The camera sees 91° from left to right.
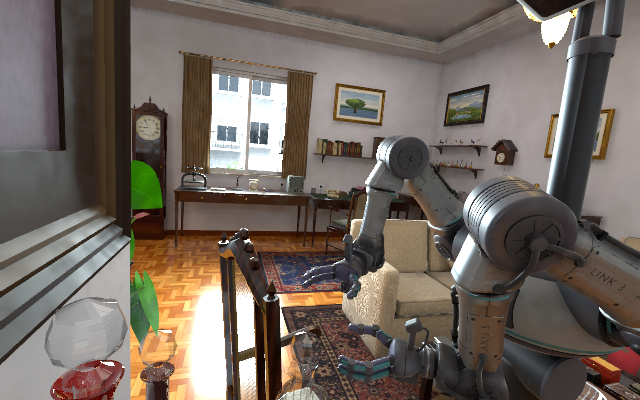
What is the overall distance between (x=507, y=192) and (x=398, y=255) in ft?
8.308

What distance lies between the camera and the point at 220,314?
2.716m

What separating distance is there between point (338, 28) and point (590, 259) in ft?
16.401

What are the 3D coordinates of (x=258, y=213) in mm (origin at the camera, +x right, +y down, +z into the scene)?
(-1022, 224, 5215)

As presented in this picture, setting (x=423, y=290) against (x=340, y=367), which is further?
(x=423, y=290)

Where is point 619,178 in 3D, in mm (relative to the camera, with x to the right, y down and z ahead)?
(2900, -208, 3040)

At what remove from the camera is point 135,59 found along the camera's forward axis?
4.402 m

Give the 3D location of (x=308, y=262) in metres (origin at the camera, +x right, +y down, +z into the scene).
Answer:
(-0.153, 0.832, 4.179)

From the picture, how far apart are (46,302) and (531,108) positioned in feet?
15.999

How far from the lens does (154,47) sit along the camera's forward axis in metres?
4.440

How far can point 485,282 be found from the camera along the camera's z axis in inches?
13.19

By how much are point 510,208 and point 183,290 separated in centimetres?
331.5

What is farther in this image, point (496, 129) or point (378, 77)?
point (378, 77)

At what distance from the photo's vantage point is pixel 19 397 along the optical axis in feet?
0.829

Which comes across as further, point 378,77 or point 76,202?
point 378,77

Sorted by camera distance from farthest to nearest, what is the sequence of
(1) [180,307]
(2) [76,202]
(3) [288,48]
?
(3) [288,48] > (1) [180,307] > (2) [76,202]

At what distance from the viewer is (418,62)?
5.545 m

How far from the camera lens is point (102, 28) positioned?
28.0cm

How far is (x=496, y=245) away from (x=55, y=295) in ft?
1.188

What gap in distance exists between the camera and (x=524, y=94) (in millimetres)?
4069

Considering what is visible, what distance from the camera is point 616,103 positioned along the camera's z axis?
3.088 m

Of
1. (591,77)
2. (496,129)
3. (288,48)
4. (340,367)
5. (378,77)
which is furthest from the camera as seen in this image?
(378,77)

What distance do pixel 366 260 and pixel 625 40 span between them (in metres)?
4.100
